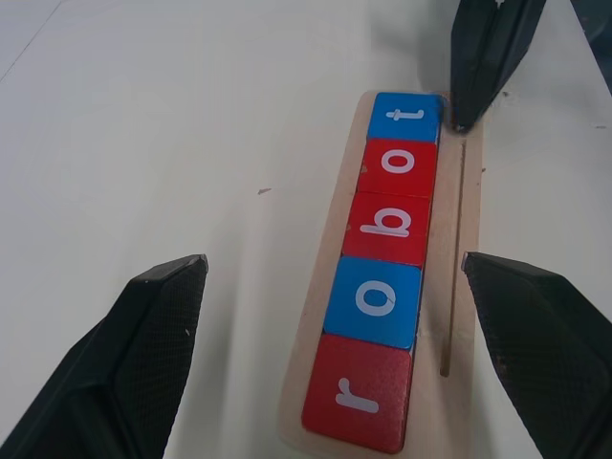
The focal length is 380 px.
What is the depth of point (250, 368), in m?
0.129
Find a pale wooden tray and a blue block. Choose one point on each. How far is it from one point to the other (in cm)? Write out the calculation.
Pale wooden tray: at (438, 426), depth ≈ 10.6 cm
Blue block: at (373, 308), depth ≈ 12.1 cm
Gap in the image plane ≈ 3.4 cm
Depth gap = 12.1 − 10.6 = 1.5 cm
Distance = √(gap in the image plane² + depth gap²) = √(3.4² + 1.5²) = 3.7 cm
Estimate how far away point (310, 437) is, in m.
0.109
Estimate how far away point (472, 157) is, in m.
0.157
